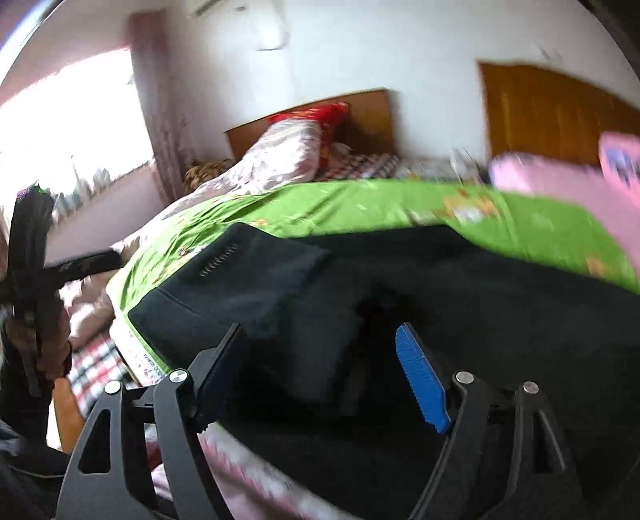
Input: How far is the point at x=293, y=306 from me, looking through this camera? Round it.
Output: Looks like 20 cm.
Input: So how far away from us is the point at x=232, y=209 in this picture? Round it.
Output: The point at x=232, y=209 sits about 58 cm away.
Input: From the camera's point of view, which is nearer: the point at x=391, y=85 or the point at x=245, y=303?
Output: That's the point at x=245, y=303.
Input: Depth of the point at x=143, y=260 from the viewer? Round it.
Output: Somewhere near 50 cm.
